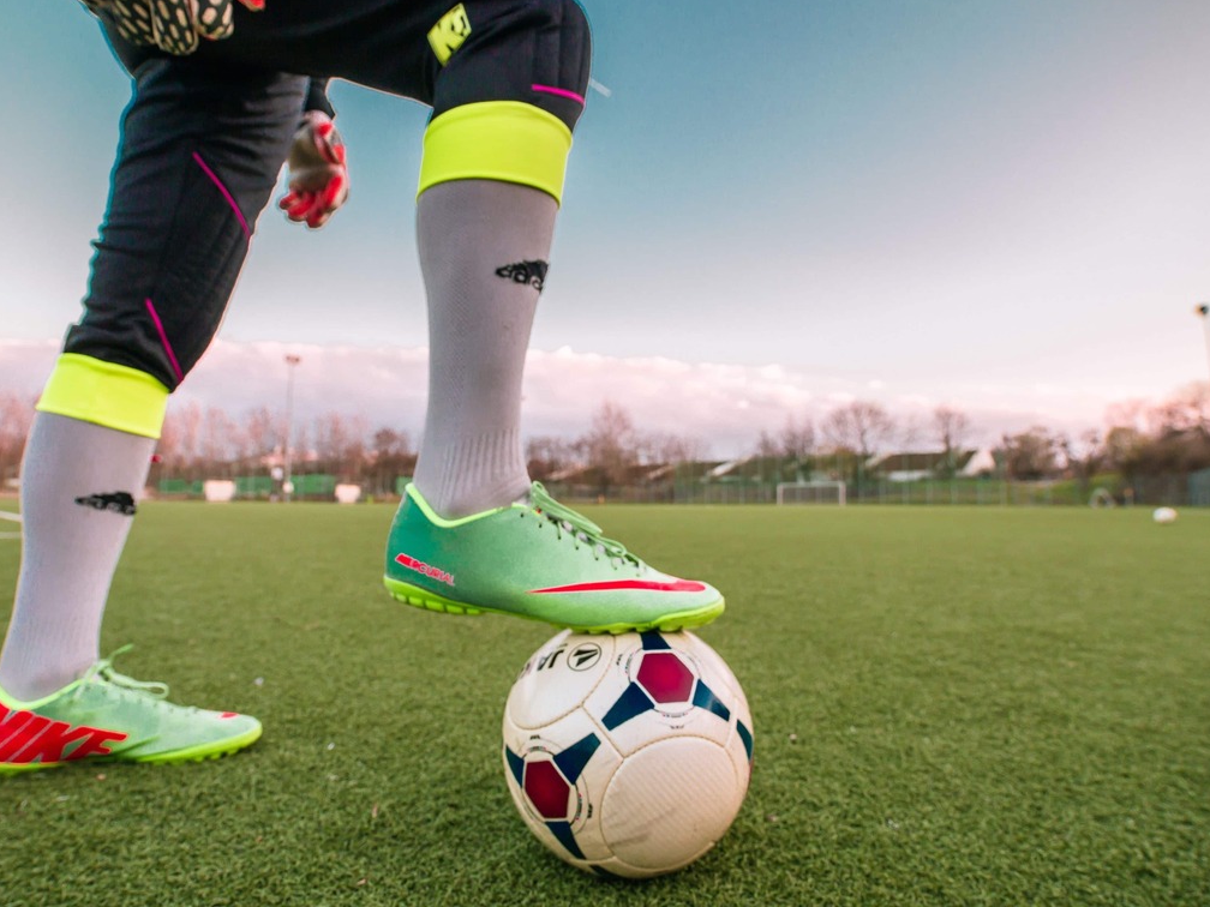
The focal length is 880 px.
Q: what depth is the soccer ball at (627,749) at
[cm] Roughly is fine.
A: Approx. 76 cm.
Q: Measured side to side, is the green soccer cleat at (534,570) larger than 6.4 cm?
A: Yes.
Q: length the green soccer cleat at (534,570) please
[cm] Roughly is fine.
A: Approx. 30 cm.
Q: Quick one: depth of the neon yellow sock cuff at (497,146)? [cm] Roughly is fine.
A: Approx. 74 cm.
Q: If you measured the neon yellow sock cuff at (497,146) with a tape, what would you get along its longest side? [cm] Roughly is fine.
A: Approx. 12 cm.
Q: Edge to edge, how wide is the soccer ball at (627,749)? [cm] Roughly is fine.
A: Approx. 22 cm.
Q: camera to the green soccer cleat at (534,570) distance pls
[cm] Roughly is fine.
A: Approx. 76 cm.
